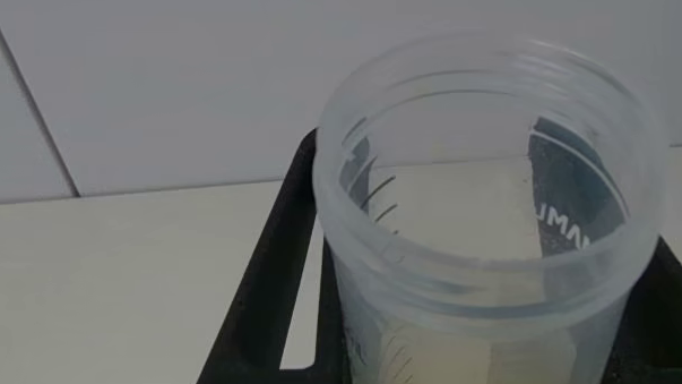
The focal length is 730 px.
Question: Can you tell if pixel (33, 34) is closer to the camera than pixel (265, 162)? Reply YES or NO.
Answer: YES

Question: depth of pixel (37, 279)
Use centimetres.
Answer: 39.8 cm

Question: i need the depth for pixel (309, 65)
Use centimetres.
Answer: 36.3 cm

Question: So how far away from us is pixel (157, 56) in this picture in centimetres?
Answer: 35.6 cm

